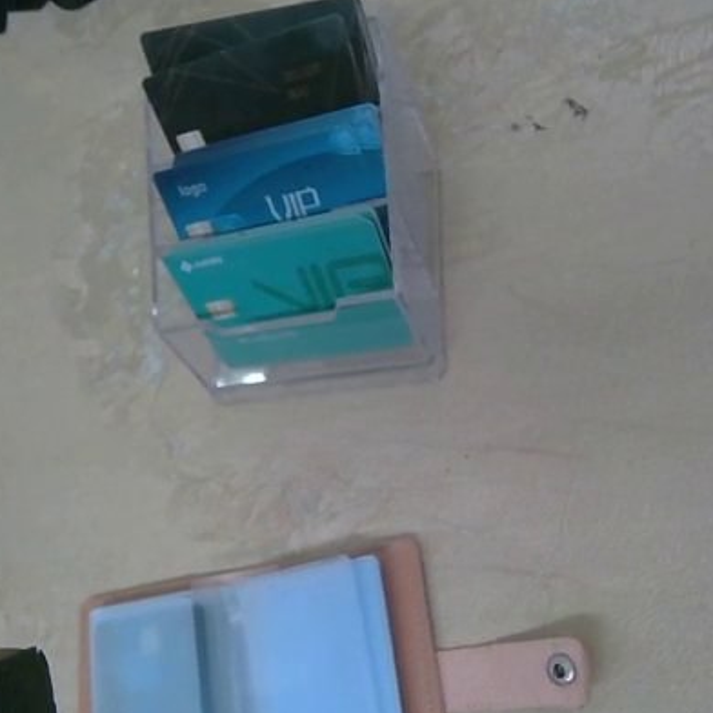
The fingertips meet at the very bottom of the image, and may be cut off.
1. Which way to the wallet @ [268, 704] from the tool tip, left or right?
left
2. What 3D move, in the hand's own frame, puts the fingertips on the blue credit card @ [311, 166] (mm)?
Move 32 mm to the left, 40 mm up and 206 mm forward.
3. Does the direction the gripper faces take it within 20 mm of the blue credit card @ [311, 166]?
No.
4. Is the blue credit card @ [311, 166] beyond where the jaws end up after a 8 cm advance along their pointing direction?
Yes.
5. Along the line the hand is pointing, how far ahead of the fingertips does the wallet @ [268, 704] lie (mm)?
About 125 mm, forward only.
